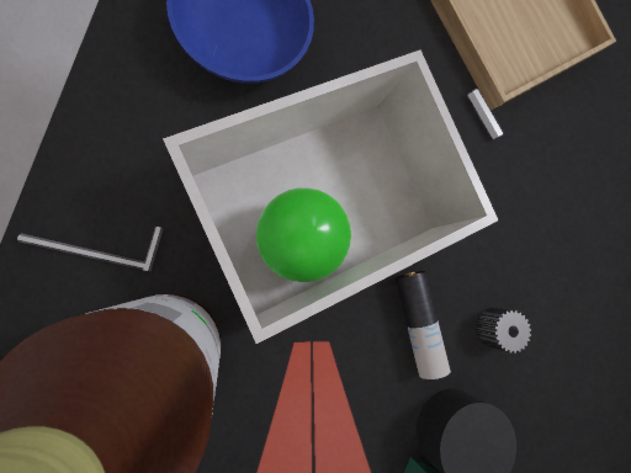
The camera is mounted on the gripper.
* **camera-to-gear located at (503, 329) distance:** 26.0 cm
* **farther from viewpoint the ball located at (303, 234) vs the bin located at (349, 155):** the bin
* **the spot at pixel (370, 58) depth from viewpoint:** 28.3 cm
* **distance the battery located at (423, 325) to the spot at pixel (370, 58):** 19.9 cm
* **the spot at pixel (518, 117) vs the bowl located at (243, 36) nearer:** the bowl located at (243, 36)
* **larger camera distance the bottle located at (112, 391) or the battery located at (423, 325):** the battery
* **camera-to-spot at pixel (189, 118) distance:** 24.9 cm
